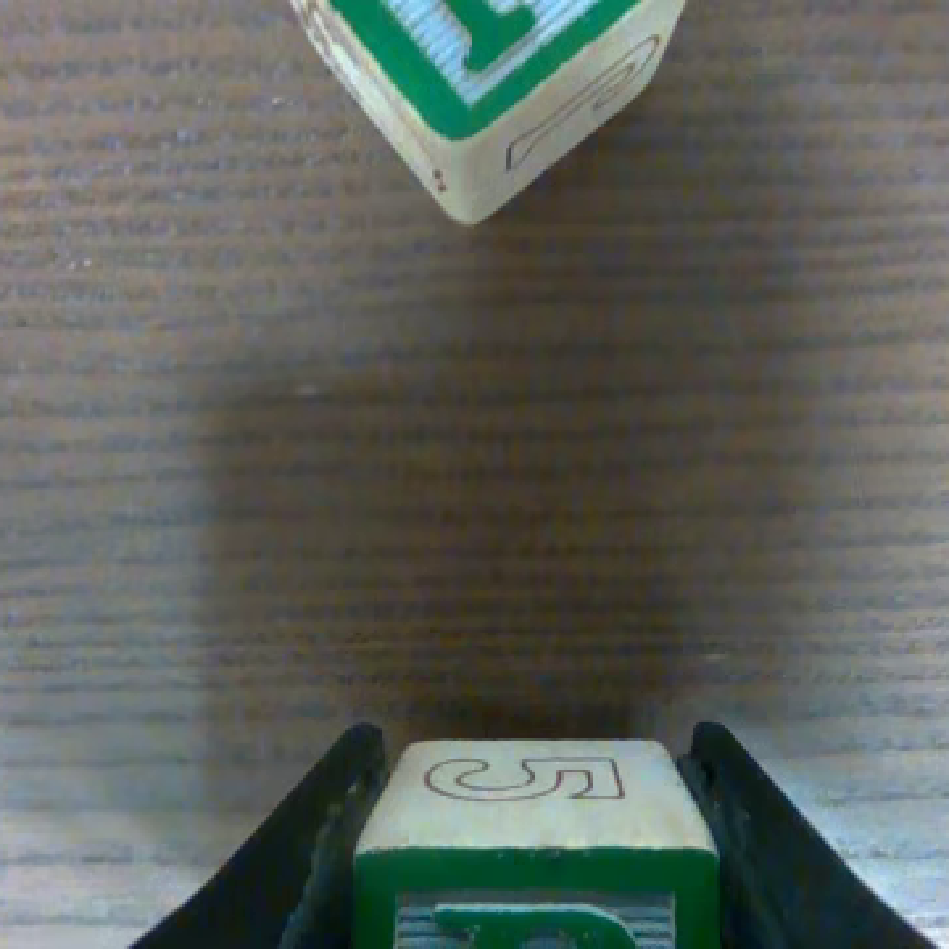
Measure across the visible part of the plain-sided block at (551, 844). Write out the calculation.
True size: about 2.9 cm
Edges: (359, 844), (713, 844)
Apparent size = 713 - 359 = 354 px
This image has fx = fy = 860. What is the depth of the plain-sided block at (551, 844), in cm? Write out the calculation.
Distance from the camera = focal length * true size / apparent size = 860 * 2.9 / 354 = 7.0 cm
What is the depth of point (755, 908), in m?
0.062
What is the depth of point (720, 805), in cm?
7.7
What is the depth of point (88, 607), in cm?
10.3
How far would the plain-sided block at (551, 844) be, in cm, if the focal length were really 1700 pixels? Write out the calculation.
Distance from the camera = focal length * true size / apparent size = 1700 * 2.9 / 354 = 13.9 cm
